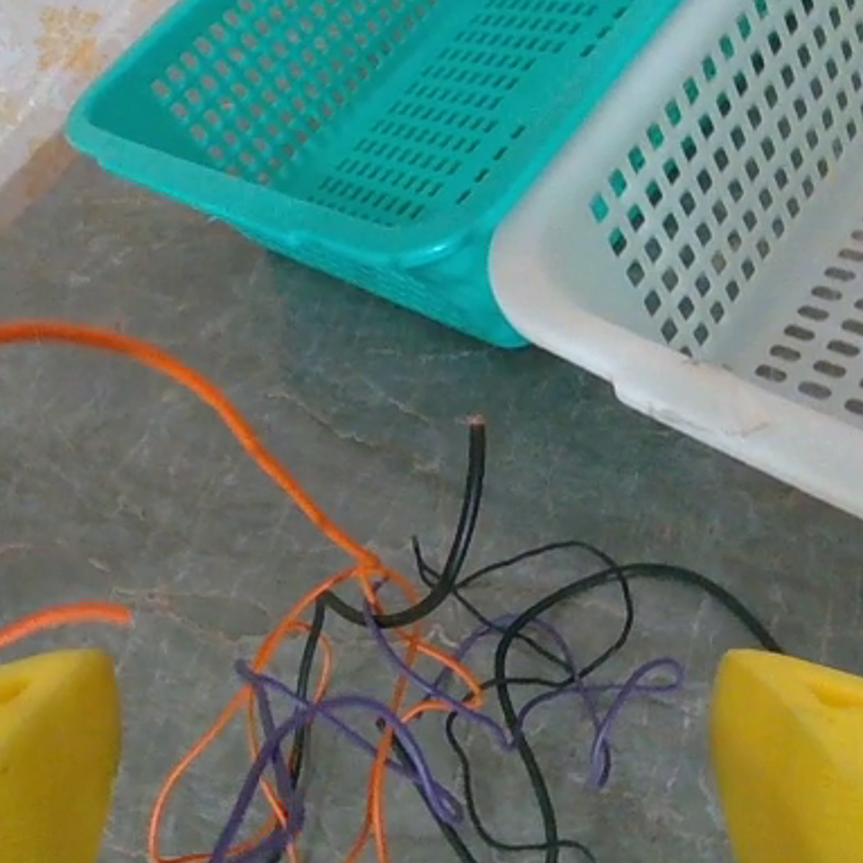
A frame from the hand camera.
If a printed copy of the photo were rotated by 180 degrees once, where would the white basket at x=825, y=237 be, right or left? Left.
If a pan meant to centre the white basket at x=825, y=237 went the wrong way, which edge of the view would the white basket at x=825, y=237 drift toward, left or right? Right.
